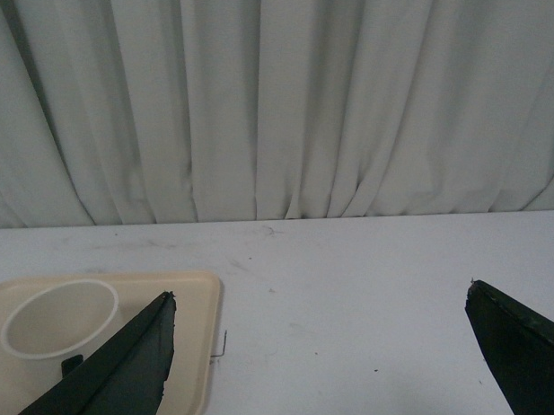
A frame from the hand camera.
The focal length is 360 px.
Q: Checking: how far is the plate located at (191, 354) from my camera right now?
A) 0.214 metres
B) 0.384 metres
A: B) 0.384 metres
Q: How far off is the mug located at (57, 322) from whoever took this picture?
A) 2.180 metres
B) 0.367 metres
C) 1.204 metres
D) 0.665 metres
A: B) 0.367 metres
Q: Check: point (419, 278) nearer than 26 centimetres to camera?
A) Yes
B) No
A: B) No
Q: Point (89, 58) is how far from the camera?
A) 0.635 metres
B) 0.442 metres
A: B) 0.442 metres
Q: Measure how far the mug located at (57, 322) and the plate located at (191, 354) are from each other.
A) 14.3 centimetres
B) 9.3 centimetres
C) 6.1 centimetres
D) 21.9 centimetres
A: A) 14.3 centimetres
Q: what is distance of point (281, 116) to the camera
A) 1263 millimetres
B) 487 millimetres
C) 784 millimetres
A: B) 487 millimetres
